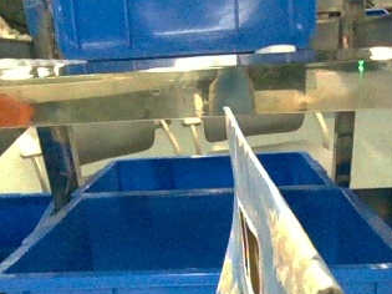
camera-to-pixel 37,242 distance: 65.2 cm
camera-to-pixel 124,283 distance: 52.2 cm
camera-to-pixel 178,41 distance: 65.5 cm
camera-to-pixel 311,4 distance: 64.2 cm
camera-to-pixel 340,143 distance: 109.7 cm
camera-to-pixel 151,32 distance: 65.4 cm
